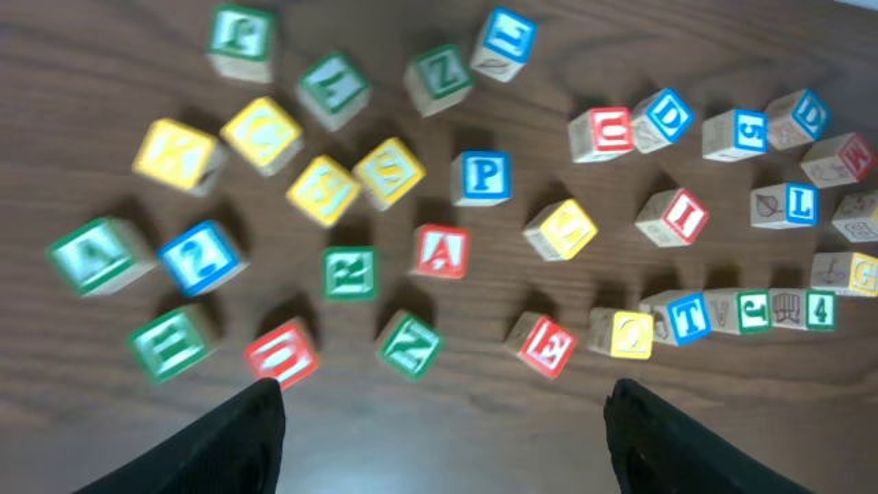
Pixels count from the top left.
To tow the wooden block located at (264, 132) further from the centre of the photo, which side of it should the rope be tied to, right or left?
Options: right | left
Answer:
left
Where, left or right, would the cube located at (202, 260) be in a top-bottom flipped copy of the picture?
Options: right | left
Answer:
left
